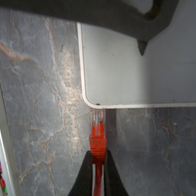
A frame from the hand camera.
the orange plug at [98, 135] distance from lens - 3.4 inches
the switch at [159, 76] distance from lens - 2.8 inches
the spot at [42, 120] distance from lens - 4.4 inches
